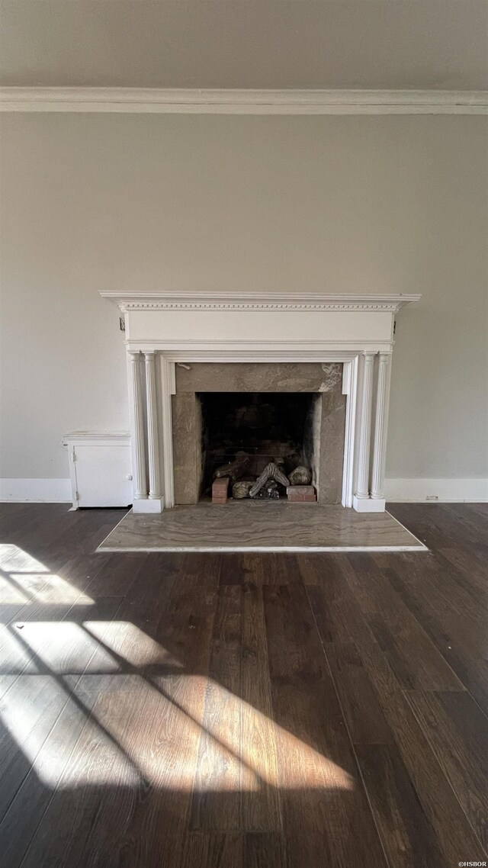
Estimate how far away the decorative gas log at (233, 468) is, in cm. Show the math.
Endpoints: (214, 479), (247, 455)
Actual size ≈ 35.4 cm
Apparent size = √((247 − 214)² + (479 − 455)²) = 41 px
Focal length ≈ 390 px
Depth = focal length × actual size ÷ apparent size = 390 × 35.4 ÷ 41 = 336.7 cm
